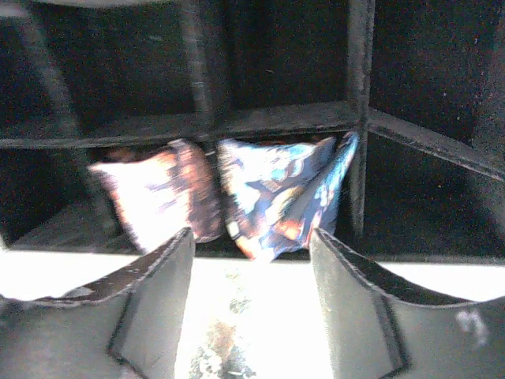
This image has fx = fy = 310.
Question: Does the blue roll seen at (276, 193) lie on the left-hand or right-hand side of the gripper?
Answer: That's right.

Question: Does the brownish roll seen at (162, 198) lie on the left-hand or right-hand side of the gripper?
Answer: That's left.

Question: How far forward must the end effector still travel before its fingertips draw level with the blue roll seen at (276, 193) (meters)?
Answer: I'd say 0.027 m.

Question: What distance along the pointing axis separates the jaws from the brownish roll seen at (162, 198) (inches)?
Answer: Close to 1.2 in.

